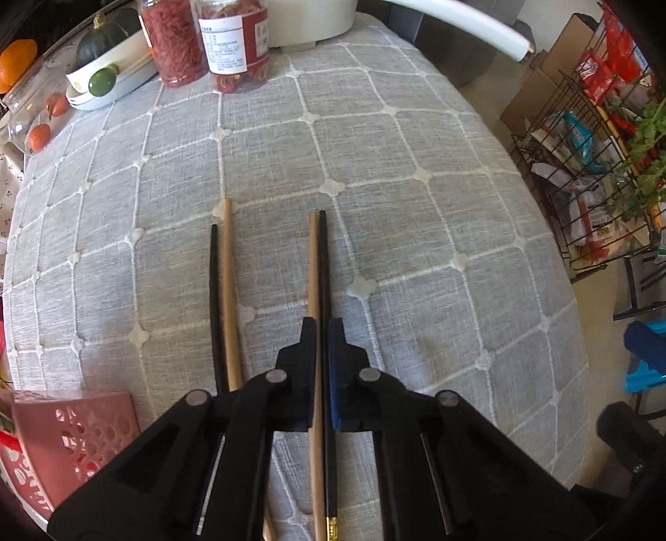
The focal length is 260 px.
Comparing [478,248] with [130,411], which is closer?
[130,411]

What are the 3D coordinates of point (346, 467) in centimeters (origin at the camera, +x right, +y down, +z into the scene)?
(1.5, 12.0, 11.3)

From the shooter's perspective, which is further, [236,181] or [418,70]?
[418,70]

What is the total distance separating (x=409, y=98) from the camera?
199 millimetres

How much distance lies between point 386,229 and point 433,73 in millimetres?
225

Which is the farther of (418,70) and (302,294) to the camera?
(418,70)

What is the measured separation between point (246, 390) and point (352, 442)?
90mm

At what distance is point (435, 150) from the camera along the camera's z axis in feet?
0.60

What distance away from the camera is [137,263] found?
140 mm

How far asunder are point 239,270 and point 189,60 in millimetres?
225

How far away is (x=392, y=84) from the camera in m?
0.20

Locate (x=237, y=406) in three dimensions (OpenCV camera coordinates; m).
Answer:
(-0.024, 0.042, 0.063)

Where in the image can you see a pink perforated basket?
(70, 433)

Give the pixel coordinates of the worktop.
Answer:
(416, 233)

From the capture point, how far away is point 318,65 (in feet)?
0.67

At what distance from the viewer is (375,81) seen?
0.20 meters

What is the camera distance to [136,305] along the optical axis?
13.3 cm

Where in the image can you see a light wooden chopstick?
(313, 266)

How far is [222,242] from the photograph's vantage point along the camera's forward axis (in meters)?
0.15

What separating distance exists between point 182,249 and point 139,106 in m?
0.19
